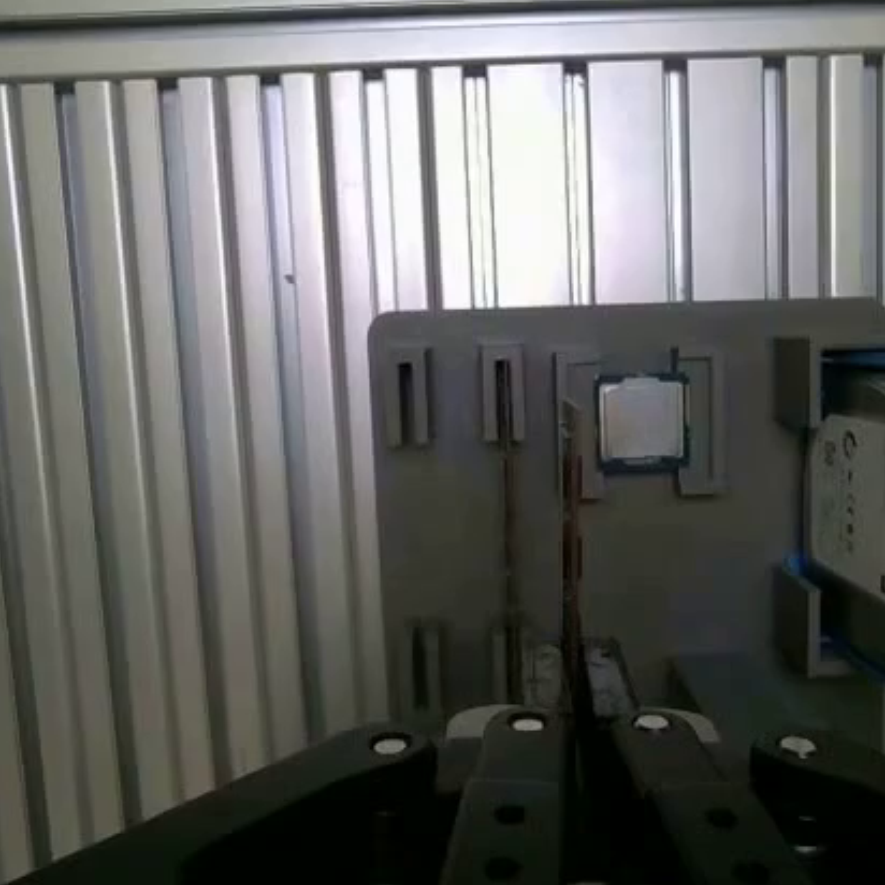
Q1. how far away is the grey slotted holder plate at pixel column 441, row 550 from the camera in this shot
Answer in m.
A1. 0.34

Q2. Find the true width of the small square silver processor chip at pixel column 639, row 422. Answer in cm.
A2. 4

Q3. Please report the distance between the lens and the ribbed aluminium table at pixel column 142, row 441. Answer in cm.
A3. 34

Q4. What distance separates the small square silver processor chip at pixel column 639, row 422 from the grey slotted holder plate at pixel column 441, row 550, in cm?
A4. 9

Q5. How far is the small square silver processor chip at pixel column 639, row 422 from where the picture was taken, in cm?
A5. 32

